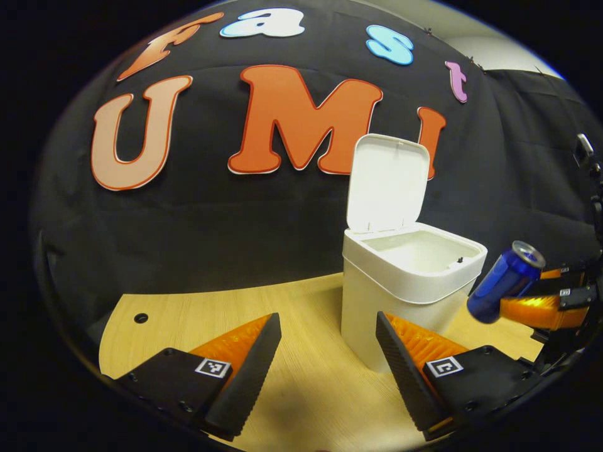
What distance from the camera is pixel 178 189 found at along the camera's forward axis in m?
0.389

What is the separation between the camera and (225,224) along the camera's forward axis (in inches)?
18.31

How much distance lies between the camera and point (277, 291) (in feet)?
1.838

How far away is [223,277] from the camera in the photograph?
20.63 inches

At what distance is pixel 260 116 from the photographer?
0.376 metres

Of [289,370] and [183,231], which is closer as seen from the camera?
[289,370]

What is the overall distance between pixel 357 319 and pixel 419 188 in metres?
0.333

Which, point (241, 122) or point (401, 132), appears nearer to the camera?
point (241, 122)

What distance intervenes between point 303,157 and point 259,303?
0.441 metres

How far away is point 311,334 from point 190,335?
29.5cm

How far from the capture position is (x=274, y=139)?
16.18 inches

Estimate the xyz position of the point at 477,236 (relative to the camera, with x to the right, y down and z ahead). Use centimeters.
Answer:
(91.7, 5.7, 76.4)

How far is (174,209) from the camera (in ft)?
1.331

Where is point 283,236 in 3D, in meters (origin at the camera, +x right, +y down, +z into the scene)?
(-0.047, 0.032, 0.522)

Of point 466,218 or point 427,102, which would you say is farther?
point 466,218

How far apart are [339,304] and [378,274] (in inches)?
12.17

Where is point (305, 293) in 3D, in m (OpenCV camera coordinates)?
(0.008, 0.221, 0.554)

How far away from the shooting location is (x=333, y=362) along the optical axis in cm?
31.3

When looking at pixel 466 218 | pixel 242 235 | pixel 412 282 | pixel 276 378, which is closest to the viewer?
pixel 412 282

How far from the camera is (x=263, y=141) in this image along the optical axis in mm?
404

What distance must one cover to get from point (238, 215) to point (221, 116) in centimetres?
26.5

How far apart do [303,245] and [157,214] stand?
1.299ft

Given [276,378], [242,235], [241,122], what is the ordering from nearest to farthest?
1. [276,378]
2. [241,122]
3. [242,235]
